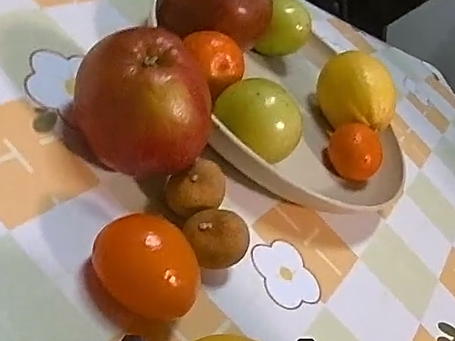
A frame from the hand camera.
Out of the green fruit at (260, 113) and the apple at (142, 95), which is bigger in real life?
Options: the apple | the green fruit
the apple

Which horizontal direction must the big lemon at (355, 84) itself travel to be centred in the picture?
Options: right | left
left

In this wrist-camera shot, is the big lemon to the right or the left of the green fruit at (260, 113)?
Options: right | left
right

Horizontally in the photo, is the path from the apple to the big lemon to the right or to the left?
Options: right | left
right

Does the big lemon have a width above 12 cm?
Options: Yes | No
No

i need to know: does the big lemon go farther from the camera or closer to the camera when it's moved to the apple?
Options: farther | closer
closer

